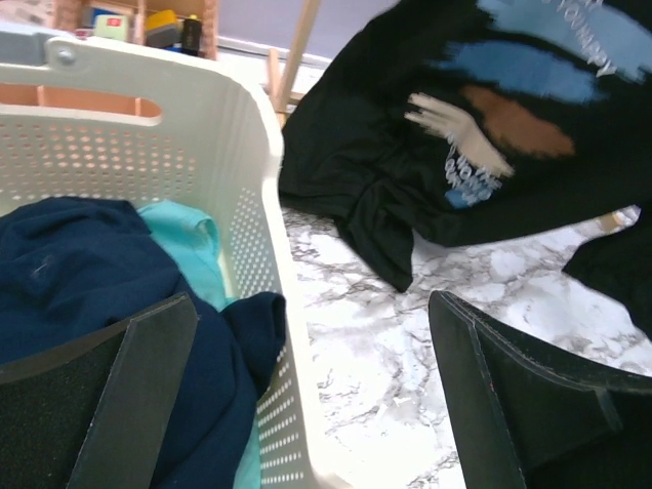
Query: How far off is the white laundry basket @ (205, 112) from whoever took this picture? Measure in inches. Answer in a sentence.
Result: From where the picture was taken, the white laundry basket @ (205, 112) is about 12.6 inches away.
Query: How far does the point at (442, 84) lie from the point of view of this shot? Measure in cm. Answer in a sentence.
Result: In camera coordinates, the point at (442, 84) has a depth of 44.0 centimeters.
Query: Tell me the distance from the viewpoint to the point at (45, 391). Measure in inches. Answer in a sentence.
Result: The camera sees the point at (45, 391) at a depth of 2.8 inches.
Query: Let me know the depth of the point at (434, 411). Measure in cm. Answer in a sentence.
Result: Relative to the camera, the point at (434, 411) sits at a depth of 42.0 centimeters.
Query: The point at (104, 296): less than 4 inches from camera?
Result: nope
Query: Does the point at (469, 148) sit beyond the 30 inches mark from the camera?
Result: nope
